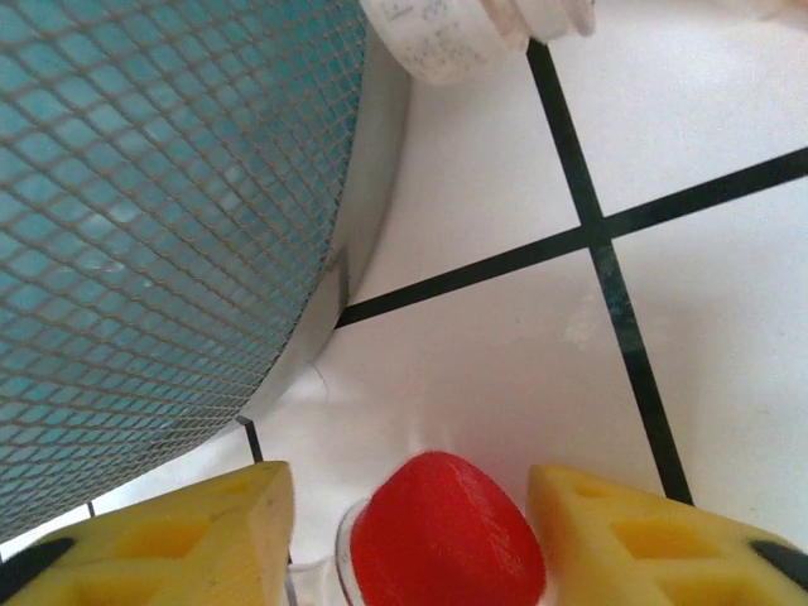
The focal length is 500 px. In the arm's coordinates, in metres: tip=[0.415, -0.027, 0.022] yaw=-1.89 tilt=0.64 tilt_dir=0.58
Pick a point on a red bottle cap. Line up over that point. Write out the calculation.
Red bottle cap: at (442, 537)
Going straight down, the gripper lands at: (409, 487)
Gap right in the image ≈ 0.012 m
Gap up in the image ≈ -0.001 m
Image right, in the arm's axes = (cos(yaw), sin(yaw)) = (cos(-1.89), sin(-1.89)) = (-0.314, -0.949)
Image up, in the arm's axes = (-sin(yaw), cos(yaw)) = (0.949, -0.314)
Move = gap right × image right + gap up × image up = 0.012 × (-0.314, -0.949) + (-0.001) × (0.949, -0.314) = (-0.005, -0.011) m
Target = tip + move = (0.415, -0.027) + (-0.005, -0.011) = (0.410, -0.038) m
Length of the move = √((-0.005)² + (-0.011)²) = 0.012 m
Lined up before moving (within 0.02 m)? 0.012 < 0.02, so yes
